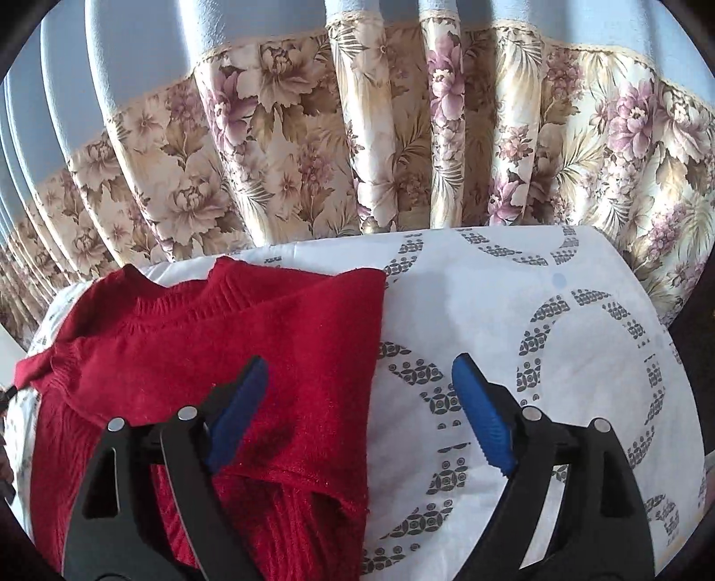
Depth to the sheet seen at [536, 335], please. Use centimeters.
17.6 centimeters.
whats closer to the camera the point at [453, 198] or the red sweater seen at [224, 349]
The red sweater seen at [224, 349].
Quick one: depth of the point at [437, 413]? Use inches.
6.1 inches.
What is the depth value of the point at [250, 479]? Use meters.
0.119 meters.
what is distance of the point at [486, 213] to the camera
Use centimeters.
43.3 centimeters.
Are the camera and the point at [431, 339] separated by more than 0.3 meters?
No.
